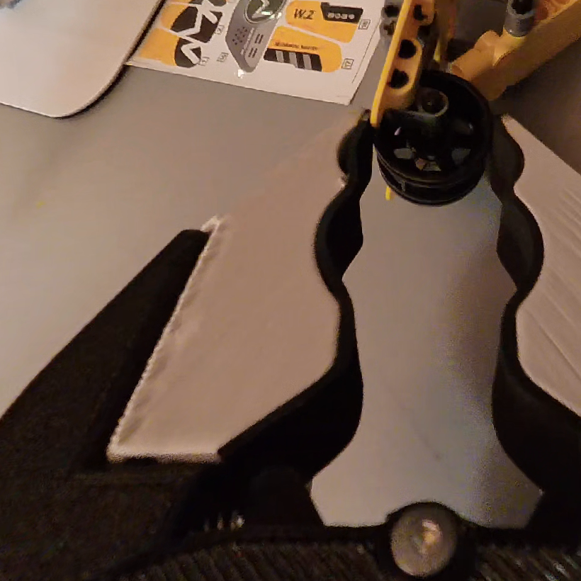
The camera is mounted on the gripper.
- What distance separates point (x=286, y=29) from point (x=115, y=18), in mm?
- Estimated: 104mm.
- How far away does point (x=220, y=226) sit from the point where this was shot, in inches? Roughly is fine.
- I'd say 4in.
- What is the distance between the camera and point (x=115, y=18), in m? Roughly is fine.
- Looks like 0.29m.
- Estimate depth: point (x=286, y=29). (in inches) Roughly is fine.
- 9in, roughly.
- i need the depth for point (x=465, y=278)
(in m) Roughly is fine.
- About 0.16m from the camera.
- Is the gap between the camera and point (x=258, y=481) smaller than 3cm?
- no
